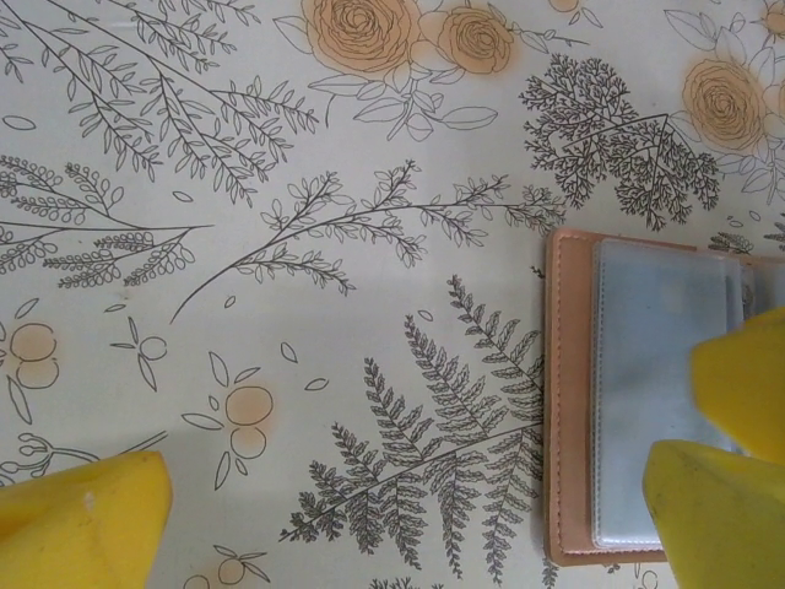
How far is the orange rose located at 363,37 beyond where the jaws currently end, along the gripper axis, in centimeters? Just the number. 11.2
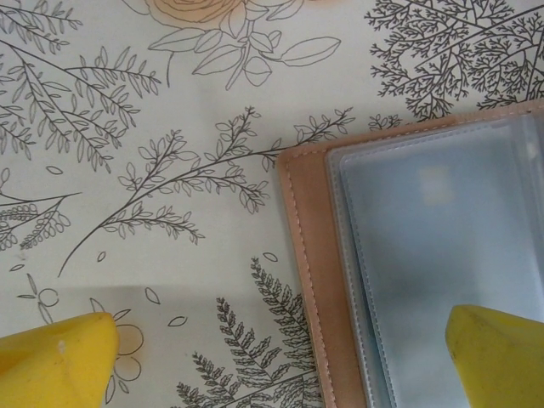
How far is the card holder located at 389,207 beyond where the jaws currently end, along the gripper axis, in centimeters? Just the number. 3.0
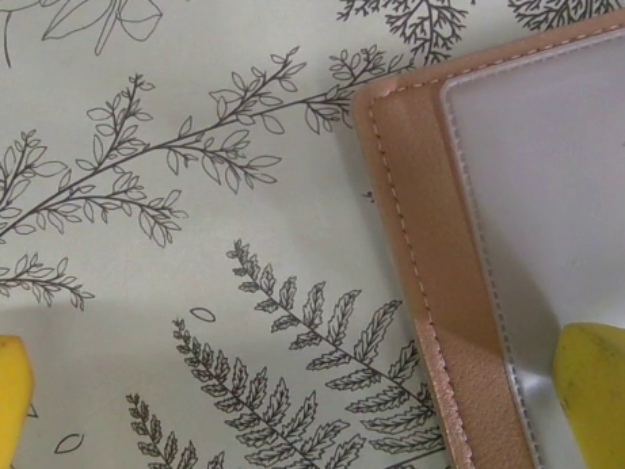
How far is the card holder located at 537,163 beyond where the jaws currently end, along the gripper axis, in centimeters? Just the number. 1.8
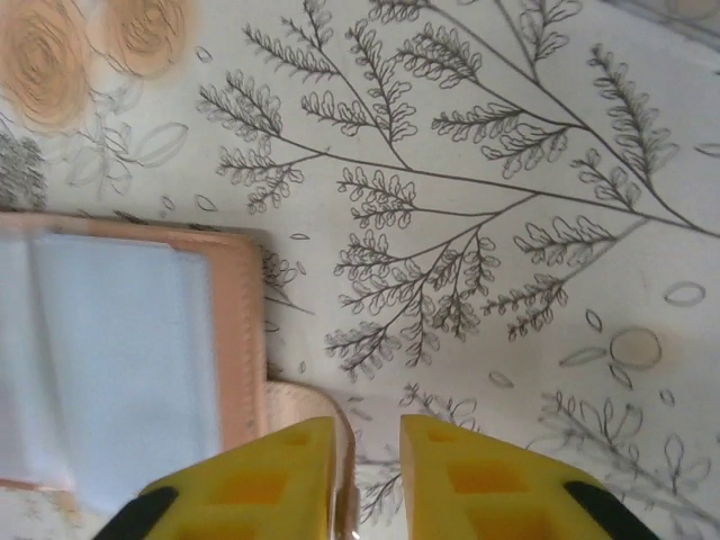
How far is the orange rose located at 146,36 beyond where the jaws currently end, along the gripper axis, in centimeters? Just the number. 5.9
